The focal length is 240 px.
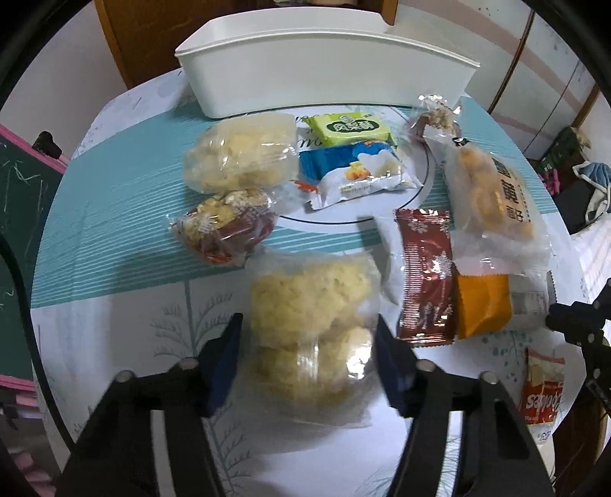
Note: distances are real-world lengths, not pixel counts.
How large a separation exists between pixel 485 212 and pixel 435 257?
4.8cm

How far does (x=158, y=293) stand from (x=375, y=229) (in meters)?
0.145

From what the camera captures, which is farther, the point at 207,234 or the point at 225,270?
the point at 225,270

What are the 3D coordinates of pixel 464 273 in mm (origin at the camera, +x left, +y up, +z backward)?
(-91, -8, -112)

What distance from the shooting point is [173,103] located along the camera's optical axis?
0.217 metres

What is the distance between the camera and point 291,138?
136 mm

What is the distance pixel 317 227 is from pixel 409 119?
0.169 metres

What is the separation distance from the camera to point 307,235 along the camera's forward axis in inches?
5.58

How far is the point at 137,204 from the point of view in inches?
6.10

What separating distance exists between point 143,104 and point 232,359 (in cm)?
36.6

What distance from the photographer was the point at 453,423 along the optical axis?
96mm

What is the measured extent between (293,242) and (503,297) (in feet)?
0.438

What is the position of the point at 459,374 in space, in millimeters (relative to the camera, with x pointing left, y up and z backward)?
(-95, -71, -108)

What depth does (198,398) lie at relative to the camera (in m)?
0.064

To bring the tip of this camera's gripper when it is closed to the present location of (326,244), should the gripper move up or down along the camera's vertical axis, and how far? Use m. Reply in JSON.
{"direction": "up", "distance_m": 0.043}

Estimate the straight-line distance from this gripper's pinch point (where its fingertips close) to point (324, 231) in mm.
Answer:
54

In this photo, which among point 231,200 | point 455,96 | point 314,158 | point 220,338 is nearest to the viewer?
point 220,338

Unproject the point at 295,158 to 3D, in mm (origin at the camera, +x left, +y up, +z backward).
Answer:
(5, 60, -131)

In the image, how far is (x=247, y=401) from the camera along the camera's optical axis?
10.6 cm

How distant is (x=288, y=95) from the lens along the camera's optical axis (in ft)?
0.588

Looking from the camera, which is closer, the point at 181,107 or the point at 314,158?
the point at 314,158

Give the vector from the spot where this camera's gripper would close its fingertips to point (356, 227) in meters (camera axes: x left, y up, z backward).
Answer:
(-0.033, 0.055, -0.014)

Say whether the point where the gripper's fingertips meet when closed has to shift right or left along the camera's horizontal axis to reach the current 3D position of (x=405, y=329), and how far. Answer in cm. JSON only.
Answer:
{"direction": "right", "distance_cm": 5.2}

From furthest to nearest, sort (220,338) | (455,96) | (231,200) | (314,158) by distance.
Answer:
(455,96)
(314,158)
(231,200)
(220,338)

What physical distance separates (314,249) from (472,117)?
0.996 feet

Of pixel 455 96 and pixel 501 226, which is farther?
pixel 455 96

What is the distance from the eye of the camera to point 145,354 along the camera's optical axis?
113 mm
